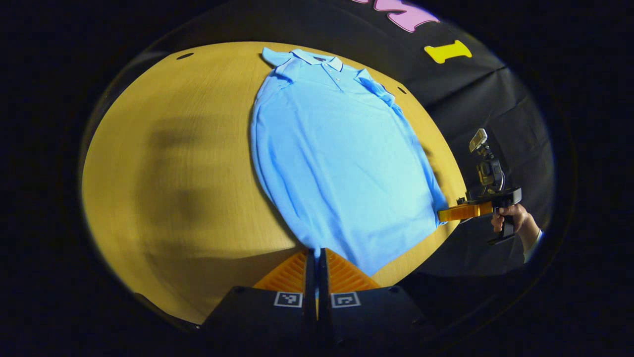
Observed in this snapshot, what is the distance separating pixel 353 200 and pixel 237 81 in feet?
0.877

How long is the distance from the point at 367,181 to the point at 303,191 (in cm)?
9.1

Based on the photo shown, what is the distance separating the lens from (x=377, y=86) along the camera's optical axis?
326mm

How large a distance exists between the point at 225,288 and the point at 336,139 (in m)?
0.230

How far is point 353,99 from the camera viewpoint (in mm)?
277

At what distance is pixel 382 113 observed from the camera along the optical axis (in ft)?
1.004

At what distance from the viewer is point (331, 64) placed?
0.331 metres

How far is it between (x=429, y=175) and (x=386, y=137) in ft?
0.450

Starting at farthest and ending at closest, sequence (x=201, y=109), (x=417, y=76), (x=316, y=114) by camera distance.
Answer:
(x=417, y=76), (x=316, y=114), (x=201, y=109)

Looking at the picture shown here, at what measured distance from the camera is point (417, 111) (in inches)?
19.60

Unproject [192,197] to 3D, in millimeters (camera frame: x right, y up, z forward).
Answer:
(-113, -16, 107)

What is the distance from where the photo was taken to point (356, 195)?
0.185 metres

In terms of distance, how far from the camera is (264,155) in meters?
0.151

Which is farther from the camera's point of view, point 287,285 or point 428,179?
point 428,179

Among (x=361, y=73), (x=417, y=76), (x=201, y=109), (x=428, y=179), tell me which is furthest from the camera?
(x=417, y=76)

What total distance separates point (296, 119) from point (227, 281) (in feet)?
0.712

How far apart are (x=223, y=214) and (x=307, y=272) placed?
0.087 metres

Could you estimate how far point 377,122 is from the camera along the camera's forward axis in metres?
0.276

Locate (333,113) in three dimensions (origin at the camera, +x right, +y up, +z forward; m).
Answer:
(0.020, 0.120, 0.228)

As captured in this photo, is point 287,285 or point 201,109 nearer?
point 287,285

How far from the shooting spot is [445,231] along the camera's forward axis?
0.268 m

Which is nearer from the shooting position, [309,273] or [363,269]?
[309,273]

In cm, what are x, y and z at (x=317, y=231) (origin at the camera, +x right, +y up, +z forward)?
(-0.3, -5.4, 14.8)
